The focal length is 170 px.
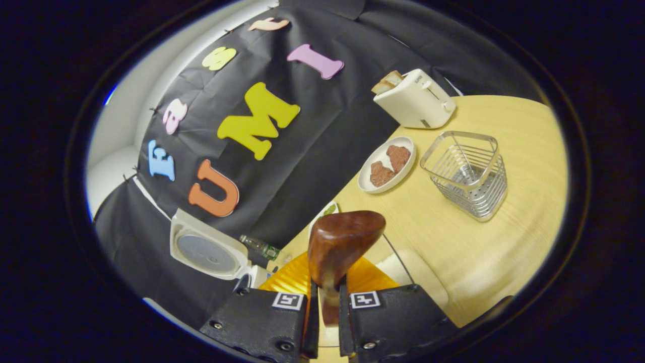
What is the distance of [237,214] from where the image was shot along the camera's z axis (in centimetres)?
80.7

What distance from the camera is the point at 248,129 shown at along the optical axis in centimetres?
69.3

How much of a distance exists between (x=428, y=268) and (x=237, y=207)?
35.11 inches

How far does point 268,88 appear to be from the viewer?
633mm

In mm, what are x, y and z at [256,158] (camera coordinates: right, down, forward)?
(-338, -148, 748)

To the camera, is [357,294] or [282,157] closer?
[357,294]

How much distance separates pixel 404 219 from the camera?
28.8 cm

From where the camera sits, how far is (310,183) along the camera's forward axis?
2.684 ft

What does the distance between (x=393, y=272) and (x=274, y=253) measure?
0.474 m

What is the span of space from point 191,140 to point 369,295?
1.012 meters

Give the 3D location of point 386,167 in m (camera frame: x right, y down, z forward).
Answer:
(0.183, -0.058, 0.456)

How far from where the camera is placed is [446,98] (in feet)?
0.853

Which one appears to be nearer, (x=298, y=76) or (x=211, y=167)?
(x=298, y=76)

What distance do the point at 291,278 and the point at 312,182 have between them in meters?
0.740

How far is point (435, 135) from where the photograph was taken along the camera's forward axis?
13.90 inches

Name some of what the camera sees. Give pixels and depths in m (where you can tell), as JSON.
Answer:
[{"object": "white toaster", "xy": [414, 98], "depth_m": 0.285}, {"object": "bottle", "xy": [259, 247], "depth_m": 0.530}, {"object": "wire chopstick holder", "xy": [468, 174]}, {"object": "wooden spoon", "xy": [343, 242], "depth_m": 0.061}, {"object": "plate", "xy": [370, 186]}]

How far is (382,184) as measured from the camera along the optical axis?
0.416m
